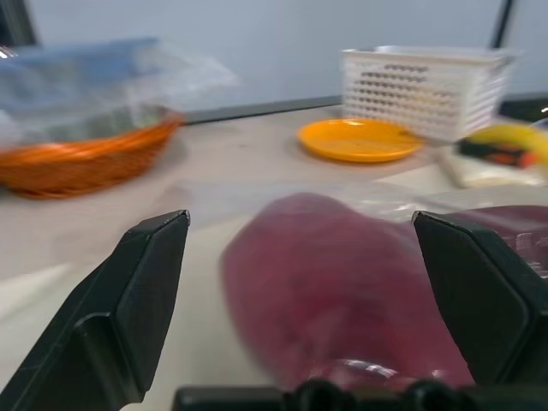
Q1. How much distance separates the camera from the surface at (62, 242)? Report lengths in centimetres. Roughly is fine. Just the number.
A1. 30

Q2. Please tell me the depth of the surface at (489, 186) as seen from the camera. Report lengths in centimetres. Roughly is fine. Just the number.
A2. 38

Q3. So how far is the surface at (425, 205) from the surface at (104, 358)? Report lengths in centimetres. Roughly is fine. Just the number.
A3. 35

